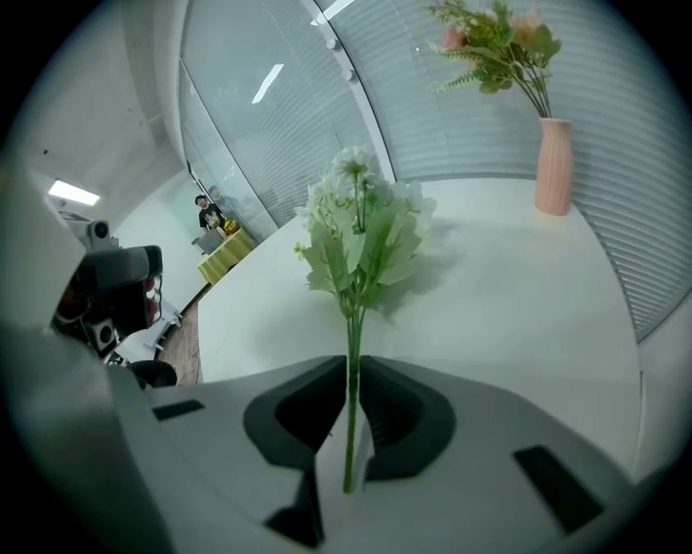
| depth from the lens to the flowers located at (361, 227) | 138 millimeters. |
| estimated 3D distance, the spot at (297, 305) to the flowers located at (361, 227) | 142 millimeters. |
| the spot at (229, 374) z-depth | 164 millimeters. |
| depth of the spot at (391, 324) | 149 millimeters. |
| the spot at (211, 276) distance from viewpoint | 1558 millimeters. |
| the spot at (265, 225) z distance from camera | 1463 millimeters. |
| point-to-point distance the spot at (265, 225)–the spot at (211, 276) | 922 millimeters. |
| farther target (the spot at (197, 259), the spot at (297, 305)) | The spot at (197, 259). |
